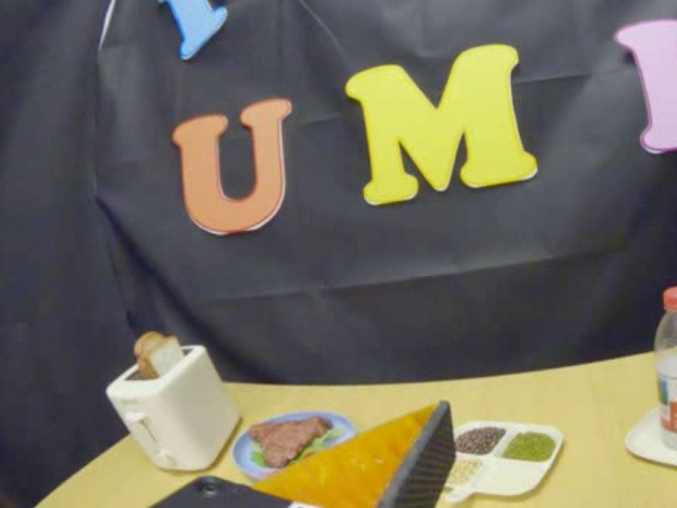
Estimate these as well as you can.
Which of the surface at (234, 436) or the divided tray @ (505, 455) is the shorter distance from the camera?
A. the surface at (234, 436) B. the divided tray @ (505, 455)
B. the divided tray @ (505, 455)
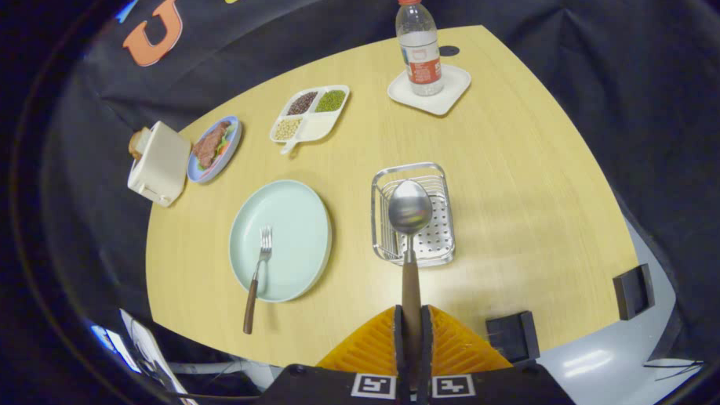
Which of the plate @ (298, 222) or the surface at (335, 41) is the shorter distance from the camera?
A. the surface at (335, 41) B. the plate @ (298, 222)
B. the plate @ (298, 222)
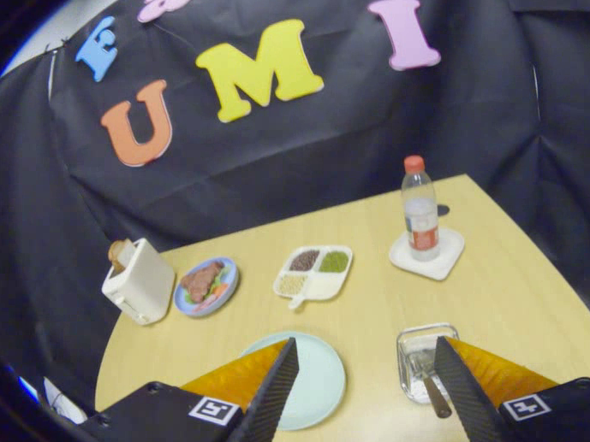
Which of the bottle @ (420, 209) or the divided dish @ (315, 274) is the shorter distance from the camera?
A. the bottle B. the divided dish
A. the bottle
